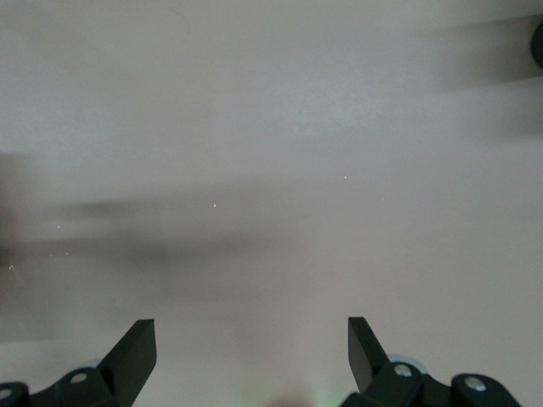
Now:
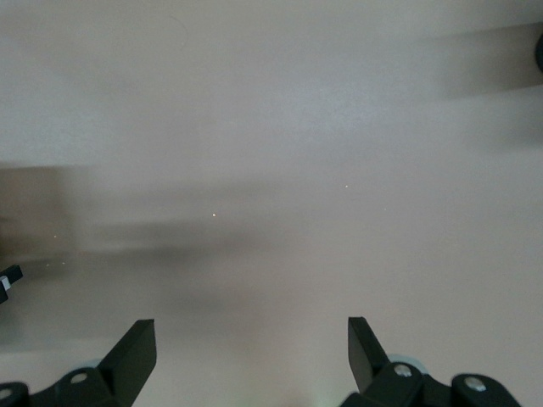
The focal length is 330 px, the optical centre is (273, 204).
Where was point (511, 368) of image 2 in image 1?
[509, 360]
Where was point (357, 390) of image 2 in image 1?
on the gripper
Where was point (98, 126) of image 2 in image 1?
[101, 119]
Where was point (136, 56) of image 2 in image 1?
[138, 49]
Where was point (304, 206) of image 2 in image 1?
[303, 197]
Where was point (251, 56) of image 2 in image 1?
[251, 49]
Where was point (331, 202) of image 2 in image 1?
[330, 193]
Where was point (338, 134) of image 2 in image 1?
[337, 126]
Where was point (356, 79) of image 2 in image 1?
[354, 71]
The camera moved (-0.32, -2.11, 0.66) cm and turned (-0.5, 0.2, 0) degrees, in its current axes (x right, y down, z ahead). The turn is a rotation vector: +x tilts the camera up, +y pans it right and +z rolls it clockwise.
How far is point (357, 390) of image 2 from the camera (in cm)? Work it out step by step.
Match in image 1: it moves with the camera, so can't triangulate
Depth ≈ 66.3 cm
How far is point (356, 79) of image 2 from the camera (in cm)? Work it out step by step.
Match in image 1: (354, 71)
Lens distortion: small
Corrected for the turn = (354, 71) rotated by (0.5, -0.2, 0) degrees = (353, 68)
Parallax in y = 68 - 79 = -11 px
Pixels from centre = 68 - 204 = -136 px
Depth = (focal length * move down - pixels from centre * move ahead) / parallax = (330 * (-2.11) - (-136) * 0.66) / (-11) = (-696.3 - (-89.76)) / (-11) = -606.54 / (-11) = 55.1 cm
